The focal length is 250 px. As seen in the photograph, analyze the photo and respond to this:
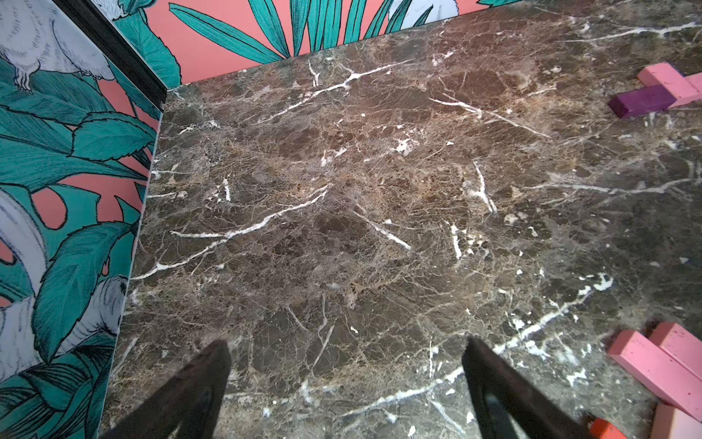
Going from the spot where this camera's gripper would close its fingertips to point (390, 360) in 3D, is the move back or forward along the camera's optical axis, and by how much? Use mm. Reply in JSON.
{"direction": "forward", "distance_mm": 156}

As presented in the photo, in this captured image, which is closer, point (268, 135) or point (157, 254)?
point (157, 254)

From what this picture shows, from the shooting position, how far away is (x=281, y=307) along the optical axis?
0.942ft

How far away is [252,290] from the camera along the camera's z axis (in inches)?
11.79

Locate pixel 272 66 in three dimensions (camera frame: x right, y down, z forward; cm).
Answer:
(-13.8, -26.0, 46.8)

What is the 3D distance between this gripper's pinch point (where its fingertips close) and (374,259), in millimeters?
203

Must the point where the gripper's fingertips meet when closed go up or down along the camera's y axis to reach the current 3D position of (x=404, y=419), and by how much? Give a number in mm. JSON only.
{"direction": "down", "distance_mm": 132}

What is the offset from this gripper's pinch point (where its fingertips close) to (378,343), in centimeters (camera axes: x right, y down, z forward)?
(3.6, 7.9, 16.4)

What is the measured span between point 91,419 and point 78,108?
15.14 inches

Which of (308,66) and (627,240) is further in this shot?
(308,66)

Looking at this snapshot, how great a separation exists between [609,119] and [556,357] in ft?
1.001

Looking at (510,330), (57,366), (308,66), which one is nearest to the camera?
(510,330)

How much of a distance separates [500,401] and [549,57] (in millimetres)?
501

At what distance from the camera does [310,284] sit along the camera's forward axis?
294 mm

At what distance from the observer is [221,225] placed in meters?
0.342

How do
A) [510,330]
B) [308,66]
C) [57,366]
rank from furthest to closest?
[308,66]
[57,366]
[510,330]

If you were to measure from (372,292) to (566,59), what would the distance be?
448mm

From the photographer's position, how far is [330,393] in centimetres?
24.7

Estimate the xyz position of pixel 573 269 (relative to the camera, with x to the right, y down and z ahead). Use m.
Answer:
(0.245, 0.057, 0.264)

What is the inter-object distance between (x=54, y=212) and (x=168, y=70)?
31.5cm

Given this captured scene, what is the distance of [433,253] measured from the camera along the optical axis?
289mm

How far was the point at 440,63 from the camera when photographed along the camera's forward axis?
413 millimetres

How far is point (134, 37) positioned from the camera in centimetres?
42.7

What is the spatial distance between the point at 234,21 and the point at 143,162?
0.290 m

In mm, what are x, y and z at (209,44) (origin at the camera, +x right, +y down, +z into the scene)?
(-250, -292, 456)

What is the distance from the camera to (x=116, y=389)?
275 millimetres

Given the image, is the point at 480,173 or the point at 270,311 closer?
the point at 270,311
